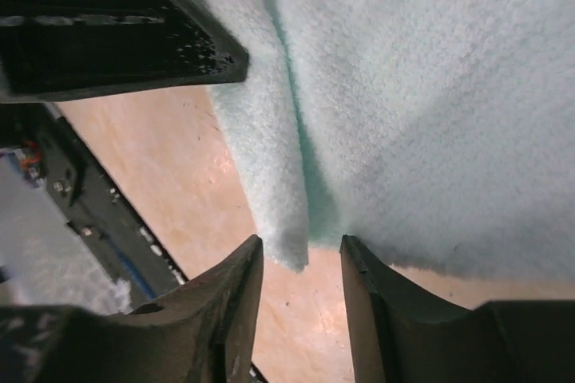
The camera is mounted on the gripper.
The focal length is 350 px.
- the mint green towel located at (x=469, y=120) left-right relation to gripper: right
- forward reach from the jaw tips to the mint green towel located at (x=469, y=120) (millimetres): 19
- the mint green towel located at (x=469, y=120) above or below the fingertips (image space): above
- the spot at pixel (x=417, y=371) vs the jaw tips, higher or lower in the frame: lower
